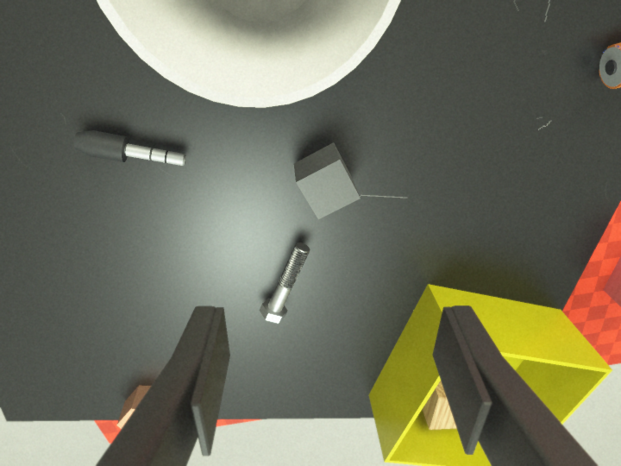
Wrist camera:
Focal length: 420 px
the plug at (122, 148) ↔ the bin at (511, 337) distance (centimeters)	25
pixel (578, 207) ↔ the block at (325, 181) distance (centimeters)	17
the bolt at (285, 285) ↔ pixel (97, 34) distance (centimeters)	16
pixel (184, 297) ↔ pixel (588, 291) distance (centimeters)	28
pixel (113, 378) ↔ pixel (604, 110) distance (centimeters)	36
